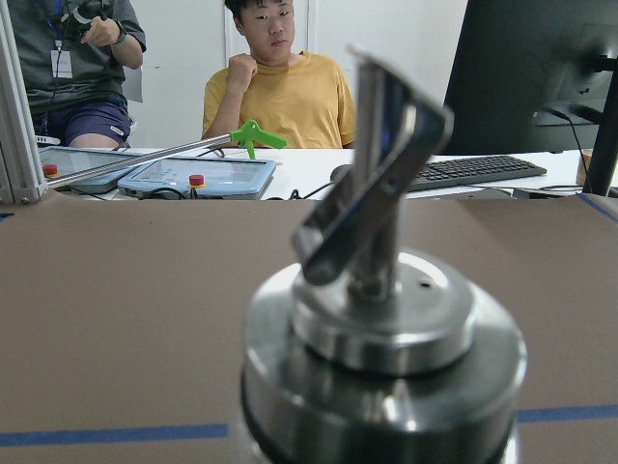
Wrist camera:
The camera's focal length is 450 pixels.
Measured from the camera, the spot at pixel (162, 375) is 318 millimeters away.
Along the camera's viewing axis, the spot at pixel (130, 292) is 414 millimeters out.
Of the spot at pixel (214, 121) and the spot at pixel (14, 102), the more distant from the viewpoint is the spot at pixel (214, 121).
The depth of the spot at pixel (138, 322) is 373 millimeters.
